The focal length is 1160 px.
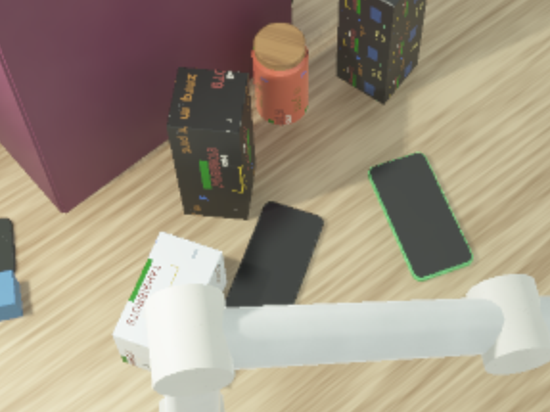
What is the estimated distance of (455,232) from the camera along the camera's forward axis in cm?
128.9

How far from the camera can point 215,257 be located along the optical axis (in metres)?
1.203

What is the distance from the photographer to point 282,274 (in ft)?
4.171

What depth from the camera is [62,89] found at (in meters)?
1.139

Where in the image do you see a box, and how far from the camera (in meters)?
[213, 142], 1.161 meters

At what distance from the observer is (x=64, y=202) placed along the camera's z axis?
51.15 inches

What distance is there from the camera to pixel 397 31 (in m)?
1.259

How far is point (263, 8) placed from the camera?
1298 mm

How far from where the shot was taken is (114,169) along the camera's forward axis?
1.324 metres
